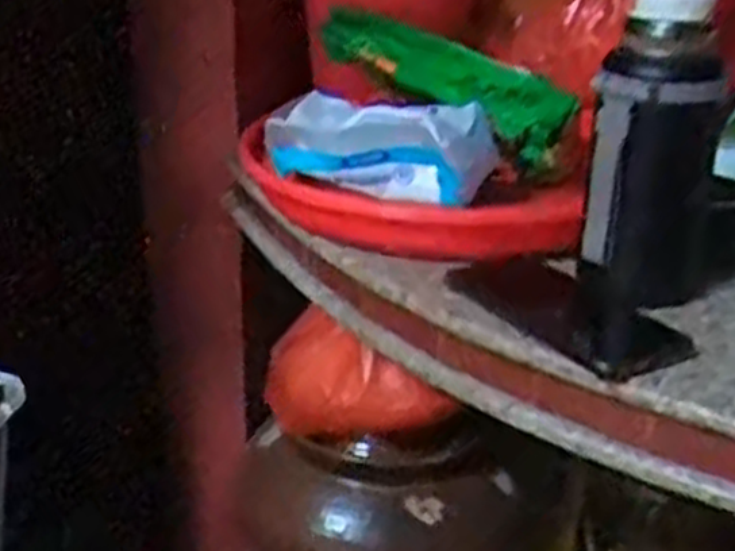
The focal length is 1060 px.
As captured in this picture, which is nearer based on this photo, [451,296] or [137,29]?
[451,296]

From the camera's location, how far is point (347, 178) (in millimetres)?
766

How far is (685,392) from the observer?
0.62m

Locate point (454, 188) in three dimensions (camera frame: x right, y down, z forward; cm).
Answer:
(6.1, -6.1, 75.0)

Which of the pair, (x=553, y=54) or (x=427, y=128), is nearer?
(x=427, y=128)

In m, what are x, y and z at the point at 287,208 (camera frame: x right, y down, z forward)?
(-0.062, -0.051, 0.815)

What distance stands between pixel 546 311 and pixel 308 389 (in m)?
0.28

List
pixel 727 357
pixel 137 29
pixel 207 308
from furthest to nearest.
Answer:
pixel 207 308, pixel 137 29, pixel 727 357

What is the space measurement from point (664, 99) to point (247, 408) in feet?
2.13

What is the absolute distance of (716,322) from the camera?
27.32 inches

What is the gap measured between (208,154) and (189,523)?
1.522 ft

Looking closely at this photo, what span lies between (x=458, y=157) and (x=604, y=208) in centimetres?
11.5

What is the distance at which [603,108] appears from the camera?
2.166 feet

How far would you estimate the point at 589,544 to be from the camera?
3.823 ft

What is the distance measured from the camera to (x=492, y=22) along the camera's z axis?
1058 millimetres

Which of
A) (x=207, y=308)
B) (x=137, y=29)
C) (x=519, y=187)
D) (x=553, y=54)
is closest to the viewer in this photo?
(x=519, y=187)

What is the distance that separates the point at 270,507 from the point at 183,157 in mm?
404

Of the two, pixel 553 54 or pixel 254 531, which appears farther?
pixel 254 531

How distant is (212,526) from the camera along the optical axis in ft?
4.04

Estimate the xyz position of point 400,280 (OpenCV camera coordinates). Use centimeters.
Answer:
(2.3, 0.3, 75.6)

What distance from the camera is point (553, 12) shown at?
0.94 metres

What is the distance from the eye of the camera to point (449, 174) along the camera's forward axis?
74.5 centimetres

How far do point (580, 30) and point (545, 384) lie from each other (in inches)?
14.05
